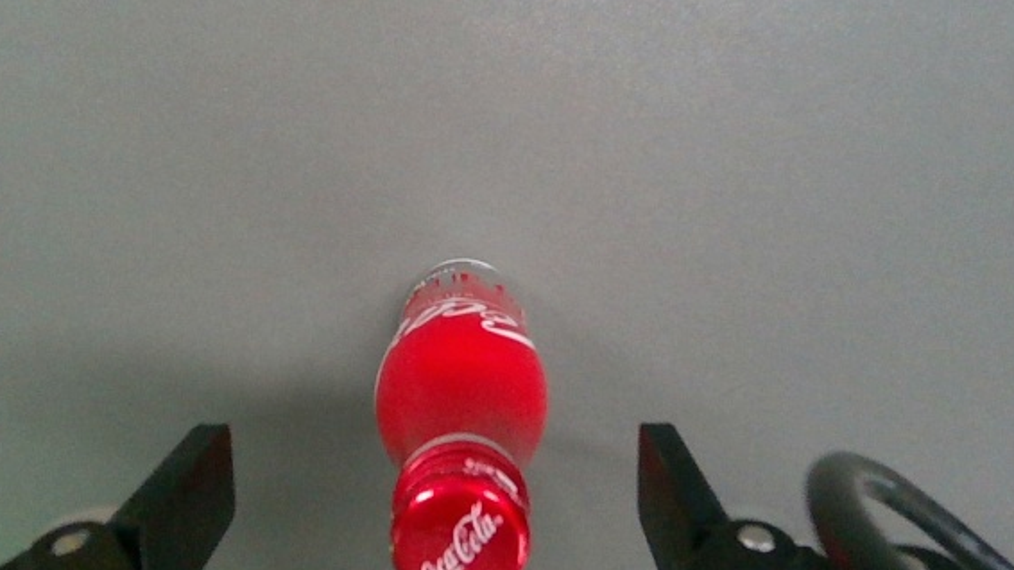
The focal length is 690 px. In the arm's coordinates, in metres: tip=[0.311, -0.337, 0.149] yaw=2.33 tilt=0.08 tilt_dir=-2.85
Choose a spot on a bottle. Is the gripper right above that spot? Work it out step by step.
Bottle: pixel (459, 477)
Going straight down, the gripper lands at: (427, 436)
Gap right in the picture ≈ 0.008 m
Gap up in the picture ≈ 0.002 m
Picture right, in the arm's axes = (cos(yaw), sin(yaw)) = (cos(2.33), sin(2.33)) = (-0.688, 0.725)
Picture up, in the arm's axes = (-sin(yaw), cos(yaw)) = (-0.725, -0.688)
Move = gap right × picture right + gap up × picture up = 0.008 × (-0.688, 0.725) + 0.002 × (-0.725, -0.688) = (-0.007, 0.004) m
Target = tip + move = (0.311, -0.337) + (-0.007, 0.004) = (0.304, -0.333) m
Distance to move = √((-0.007)² + 0.004²) = 0.008 m
Lined up (within 0.02 m)? 0.008 < 0.02, so yes
